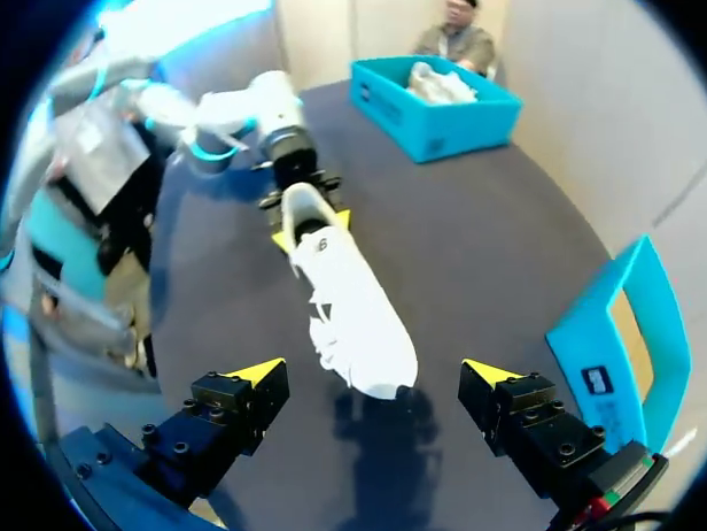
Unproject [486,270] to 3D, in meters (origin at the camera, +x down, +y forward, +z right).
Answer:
(0.007, 0.345, 0.211)

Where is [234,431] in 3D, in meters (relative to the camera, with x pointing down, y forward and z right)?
(0.050, 0.055, -0.038)

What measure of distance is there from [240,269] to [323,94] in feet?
2.161

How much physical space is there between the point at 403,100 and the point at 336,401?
52.6 centimetres

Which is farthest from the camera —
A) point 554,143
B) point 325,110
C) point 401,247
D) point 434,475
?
point 554,143

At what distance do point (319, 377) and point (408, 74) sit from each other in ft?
2.743

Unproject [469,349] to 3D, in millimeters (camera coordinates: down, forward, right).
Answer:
(118, 295, 162)

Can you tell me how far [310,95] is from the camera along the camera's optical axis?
68.2cm

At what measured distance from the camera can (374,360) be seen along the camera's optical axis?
0.244 meters

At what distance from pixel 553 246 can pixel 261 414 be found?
1.690ft

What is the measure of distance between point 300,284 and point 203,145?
32.6 cm

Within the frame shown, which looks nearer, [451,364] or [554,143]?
[451,364]

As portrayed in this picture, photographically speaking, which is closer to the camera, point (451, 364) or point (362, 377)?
point (362, 377)

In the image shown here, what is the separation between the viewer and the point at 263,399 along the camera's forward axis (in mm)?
79

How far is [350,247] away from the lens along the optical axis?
27.8cm

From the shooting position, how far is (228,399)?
62mm

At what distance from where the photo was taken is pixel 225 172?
0.523m

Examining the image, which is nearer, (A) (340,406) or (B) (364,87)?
(A) (340,406)

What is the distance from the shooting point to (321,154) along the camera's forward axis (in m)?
0.503

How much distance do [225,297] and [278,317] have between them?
111mm

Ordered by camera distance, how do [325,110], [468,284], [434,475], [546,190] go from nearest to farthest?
[434,475] → [468,284] → [546,190] → [325,110]

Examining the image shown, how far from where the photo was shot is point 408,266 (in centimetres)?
36.2

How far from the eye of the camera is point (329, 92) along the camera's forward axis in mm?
678
